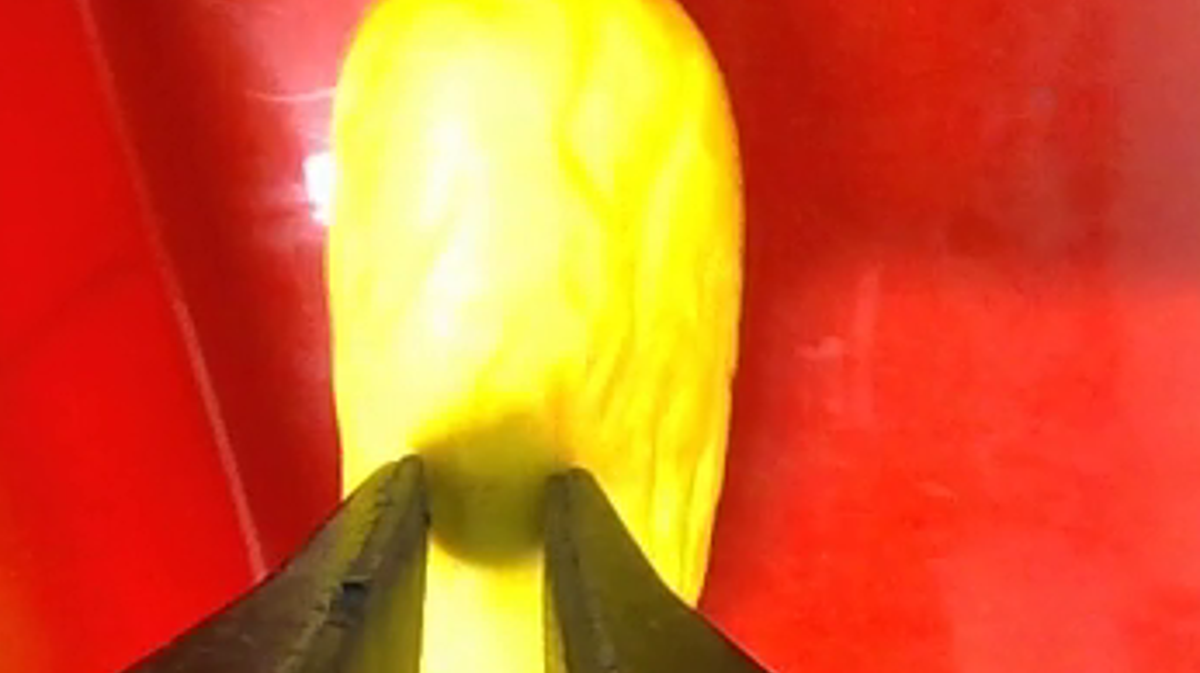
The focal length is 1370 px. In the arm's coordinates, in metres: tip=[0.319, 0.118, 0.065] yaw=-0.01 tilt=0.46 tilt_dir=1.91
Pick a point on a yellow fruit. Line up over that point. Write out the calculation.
Yellow fruit: pixel (539, 199)
Going straight down, the gripper lands at: (481, 499)
Offset right in the image ≈ 0.006 m
Offset up in the image ≈ 0.033 m
Image right, in the arm's axes = (cos(yaw), sin(yaw)) = (cos(-0.01), sin(-0.01)) = (1.000, -0.010)
Image up, in the arm's axes = (-sin(yaw), cos(yaw)) = (0.010, 1.000)
Move = offset right × image right + offset up × image up = 0.006 × (1.000, -0.010) + 0.033 × (0.010, 1.000) = (0.006, 0.033) m
New position = tip + move = (0.319, 0.118) + (0.006, 0.033) = (0.325, 0.151) m
Distance to move = √(0.006² + 0.033²) = 0.034 m
Lined up before the move (within 0.02 m)? 0.034 ≥ 0.02, so no
